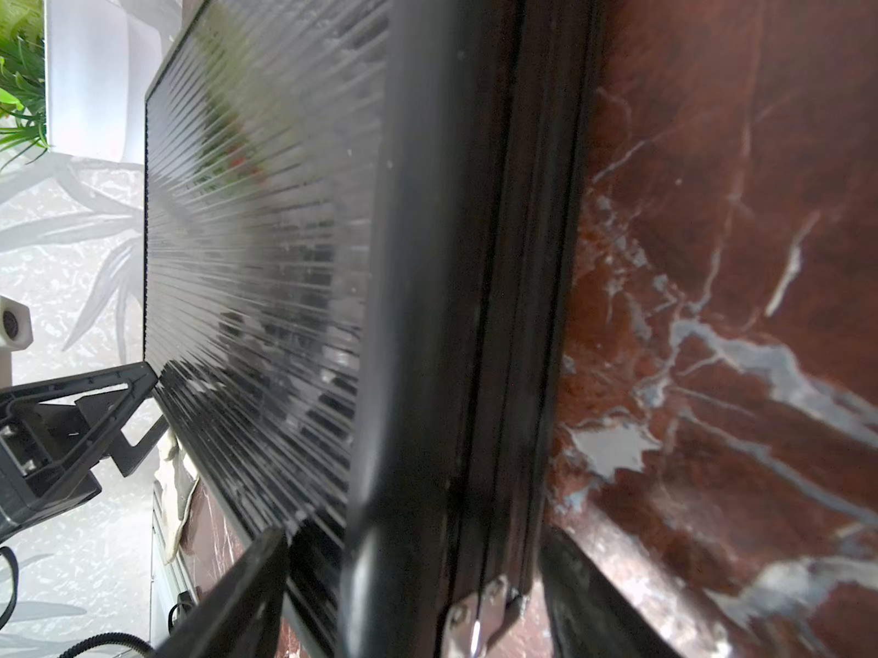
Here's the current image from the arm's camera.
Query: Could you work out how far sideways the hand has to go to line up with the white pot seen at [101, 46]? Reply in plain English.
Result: For the white pot: 24.1 cm to the left.
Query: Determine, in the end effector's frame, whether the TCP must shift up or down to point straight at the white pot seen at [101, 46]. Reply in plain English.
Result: Shift up.
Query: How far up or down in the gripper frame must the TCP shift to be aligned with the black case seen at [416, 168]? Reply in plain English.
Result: Jog 8.3 cm up.
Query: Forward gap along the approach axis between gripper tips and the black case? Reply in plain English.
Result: 0.8 cm in the pointing direction.
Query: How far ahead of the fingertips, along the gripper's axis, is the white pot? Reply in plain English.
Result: The white pot is 28.3 cm ahead.
